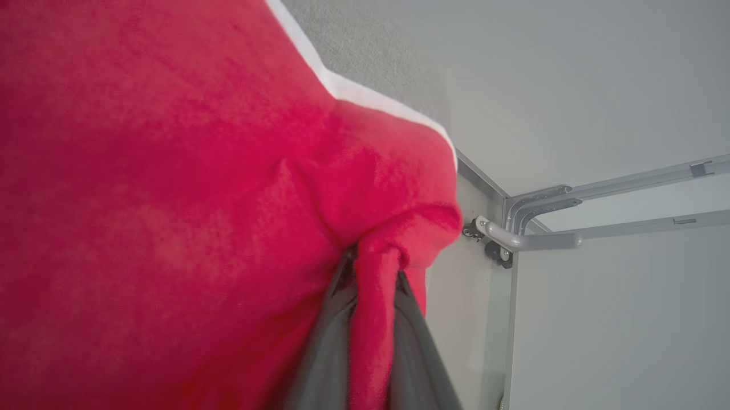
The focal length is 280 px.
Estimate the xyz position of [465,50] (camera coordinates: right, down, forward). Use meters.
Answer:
(0.176, -0.310, 0.485)

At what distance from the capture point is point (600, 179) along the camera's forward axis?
0.679 metres

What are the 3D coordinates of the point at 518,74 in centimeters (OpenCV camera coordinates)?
(27.7, -27.8, 50.0)

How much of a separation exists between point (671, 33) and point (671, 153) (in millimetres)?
296

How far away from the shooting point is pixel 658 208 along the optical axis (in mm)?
623

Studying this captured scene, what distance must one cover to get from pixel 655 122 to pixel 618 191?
21.0 cm

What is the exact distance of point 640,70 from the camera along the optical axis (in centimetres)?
43.8

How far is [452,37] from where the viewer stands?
0.469 m

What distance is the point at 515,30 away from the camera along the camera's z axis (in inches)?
17.19

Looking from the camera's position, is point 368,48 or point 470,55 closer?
point 368,48

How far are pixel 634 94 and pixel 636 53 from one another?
0.085 meters

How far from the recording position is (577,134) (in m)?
0.580

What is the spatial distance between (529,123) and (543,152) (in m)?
0.103

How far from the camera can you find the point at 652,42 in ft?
1.307

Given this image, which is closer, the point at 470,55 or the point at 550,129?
the point at 470,55

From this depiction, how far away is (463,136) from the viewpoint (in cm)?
66.7

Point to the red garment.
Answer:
(171, 199)

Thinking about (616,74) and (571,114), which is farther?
(571,114)
